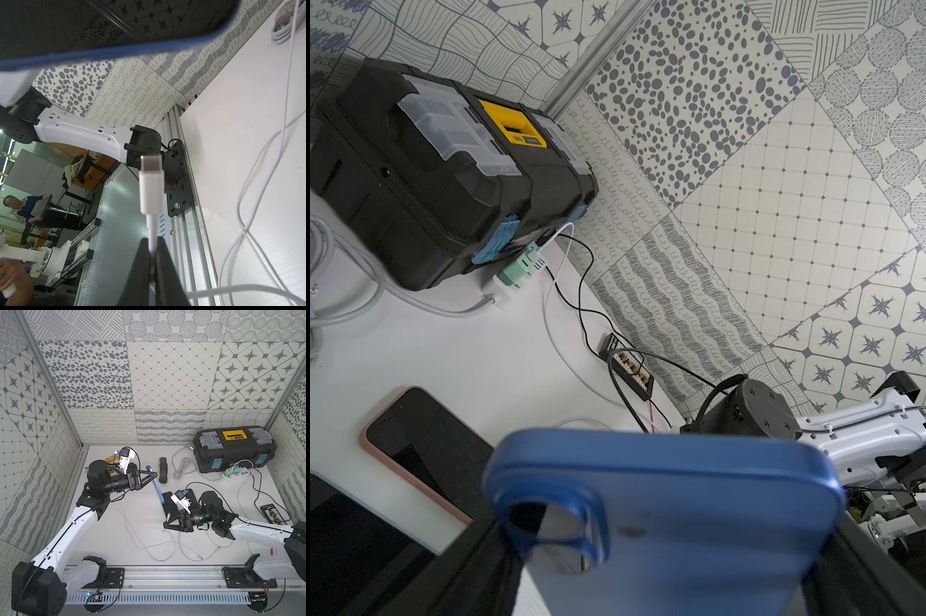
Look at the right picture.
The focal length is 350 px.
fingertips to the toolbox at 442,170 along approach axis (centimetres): 33.6
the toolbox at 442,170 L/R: left
